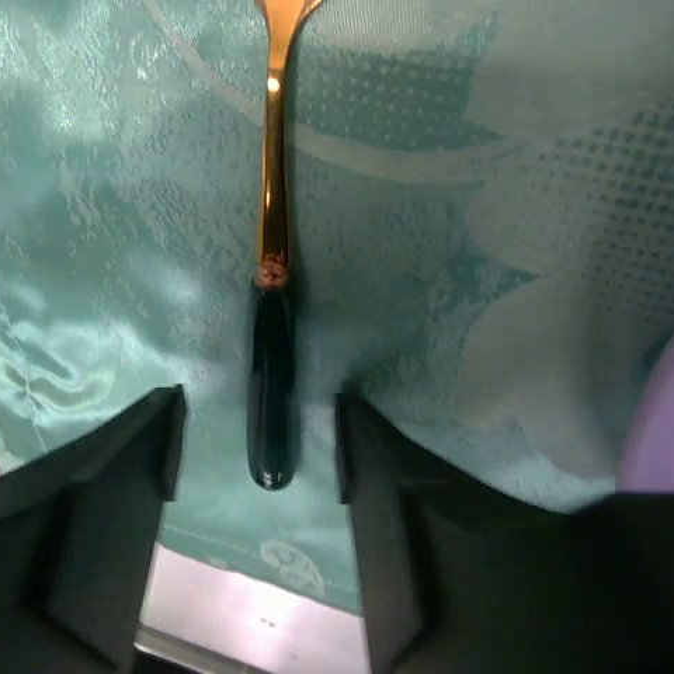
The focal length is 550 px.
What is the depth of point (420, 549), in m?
0.060
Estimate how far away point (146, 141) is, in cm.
11.6
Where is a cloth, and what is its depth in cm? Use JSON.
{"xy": [510, 164], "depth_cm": 9.4}
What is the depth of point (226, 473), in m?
0.189
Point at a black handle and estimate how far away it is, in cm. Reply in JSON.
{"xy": [270, 399], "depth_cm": 14.8}
